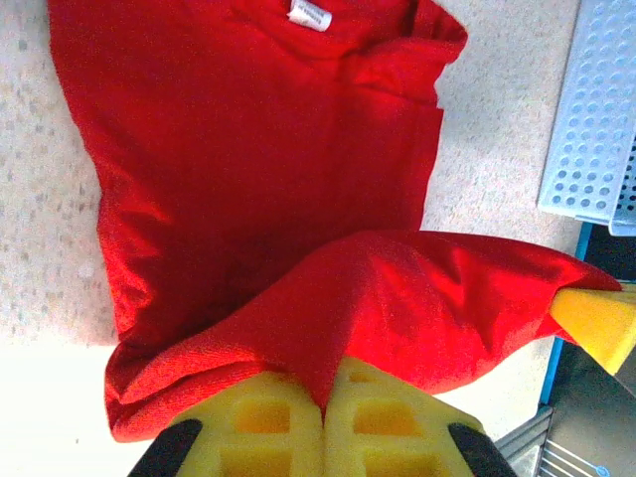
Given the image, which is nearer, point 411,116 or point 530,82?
point 411,116

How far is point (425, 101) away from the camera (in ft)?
0.974

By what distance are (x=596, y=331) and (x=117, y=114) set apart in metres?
0.243

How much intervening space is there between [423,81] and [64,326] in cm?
27.8

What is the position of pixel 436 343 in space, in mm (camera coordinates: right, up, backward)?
(56, -49, -181)

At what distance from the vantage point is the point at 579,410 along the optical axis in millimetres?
642

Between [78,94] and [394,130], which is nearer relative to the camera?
[78,94]

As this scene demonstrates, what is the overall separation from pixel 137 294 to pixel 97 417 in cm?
7.7

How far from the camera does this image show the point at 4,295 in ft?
0.568

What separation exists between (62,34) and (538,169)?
18.51 inches

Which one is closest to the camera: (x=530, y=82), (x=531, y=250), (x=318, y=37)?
(x=531, y=250)

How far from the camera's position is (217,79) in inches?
7.99

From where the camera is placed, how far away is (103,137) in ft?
0.580

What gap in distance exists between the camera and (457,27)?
11.61 inches

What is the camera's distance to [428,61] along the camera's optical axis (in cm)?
28.0

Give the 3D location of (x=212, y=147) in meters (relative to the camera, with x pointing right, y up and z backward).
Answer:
(-0.057, 0.048, -0.207)

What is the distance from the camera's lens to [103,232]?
0.186 metres

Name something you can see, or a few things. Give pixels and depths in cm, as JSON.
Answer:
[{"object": "basket", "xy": [596, 110], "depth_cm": 41.6}, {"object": "red shirt", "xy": [248, 149], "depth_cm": 21.9}, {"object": "label", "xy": [309, 15], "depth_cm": 21.9}]
